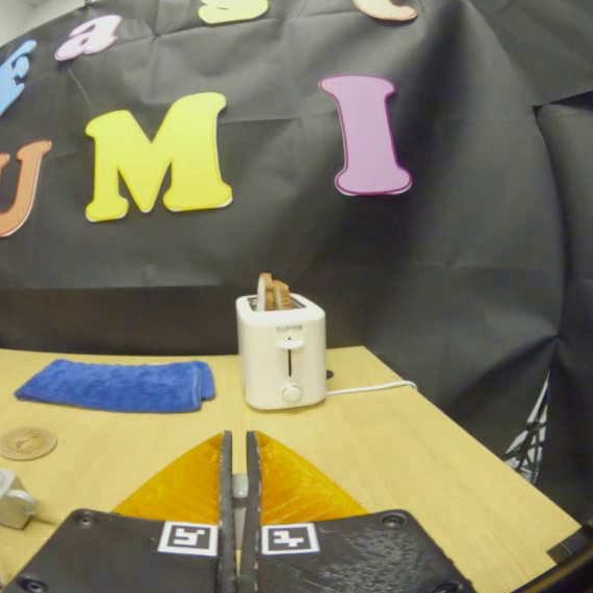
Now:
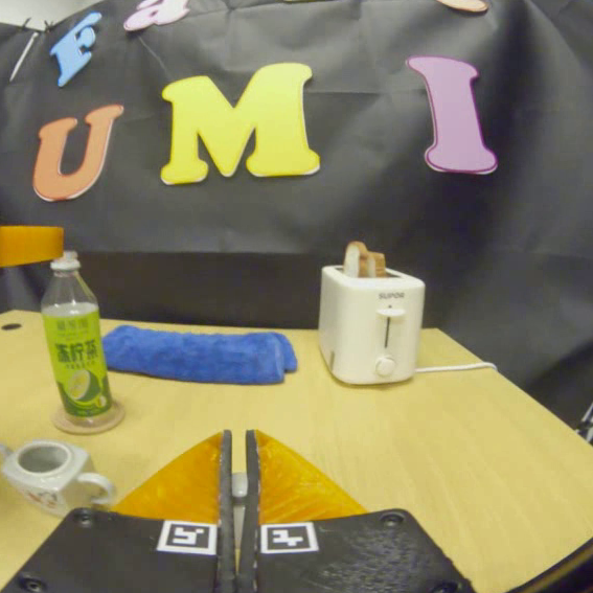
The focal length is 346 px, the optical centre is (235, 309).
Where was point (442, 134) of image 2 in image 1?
[353, 157]
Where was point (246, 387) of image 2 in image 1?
[164, 415]
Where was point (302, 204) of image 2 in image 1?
[217, 236]
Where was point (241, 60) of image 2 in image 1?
[160, 91]
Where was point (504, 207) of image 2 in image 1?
[423, 223]
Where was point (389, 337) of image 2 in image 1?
[292, 366]
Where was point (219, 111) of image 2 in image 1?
[137, 146]
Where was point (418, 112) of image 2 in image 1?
[330, 136]
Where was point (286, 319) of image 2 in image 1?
[208, 347]
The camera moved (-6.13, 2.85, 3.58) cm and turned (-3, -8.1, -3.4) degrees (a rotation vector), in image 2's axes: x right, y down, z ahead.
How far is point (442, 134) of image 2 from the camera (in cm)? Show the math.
Match in image 1: (353, 157)
Lens distortion: too large to triangulate
Depth by eye ≈ 47.5 cm
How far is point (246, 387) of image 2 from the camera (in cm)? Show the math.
Match in image 1: (164, 415)
Lens distortion: too large to triangulate
Depth by eye ≈ 47.6 cm
